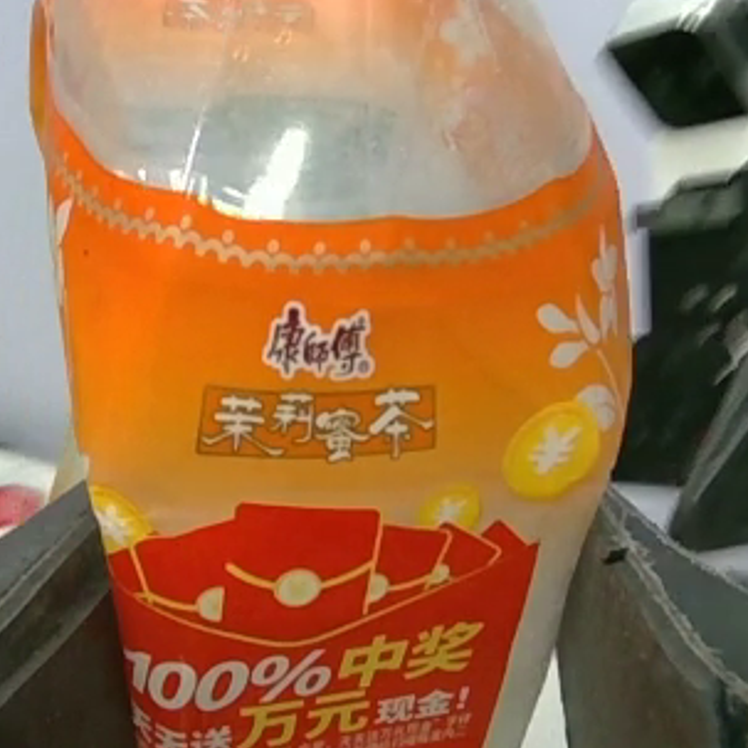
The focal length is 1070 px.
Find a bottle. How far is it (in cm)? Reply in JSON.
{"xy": [332, 169], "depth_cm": 8.1}
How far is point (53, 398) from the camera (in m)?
1.019
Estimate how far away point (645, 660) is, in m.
0.086
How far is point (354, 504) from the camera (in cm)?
9.2
